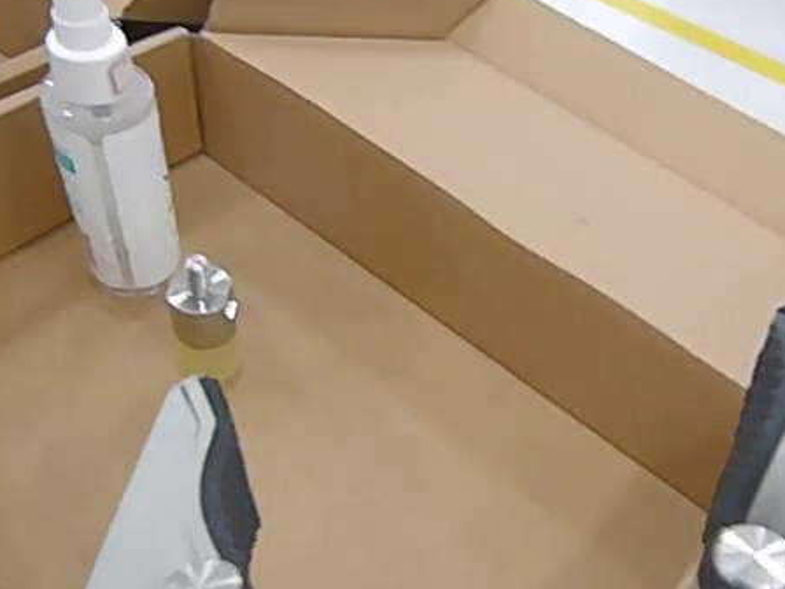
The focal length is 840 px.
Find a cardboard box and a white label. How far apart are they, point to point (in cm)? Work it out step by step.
Cardboard box: at (509, 256), depth ≈ 35.0 cm
White label: at (118, 179), depth ≈ 32.4 cm
Gap in the image plane ≈ 15.4 cm
Depth gap = 35.0 - 32.4 = 2.6 cm
Distance = √(gap in the image plane² + depth gap²) = √(15.4² + 2.6²) = 15.6 cm
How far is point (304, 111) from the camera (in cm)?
37.8
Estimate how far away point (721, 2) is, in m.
1.991
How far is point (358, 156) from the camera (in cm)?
37.2
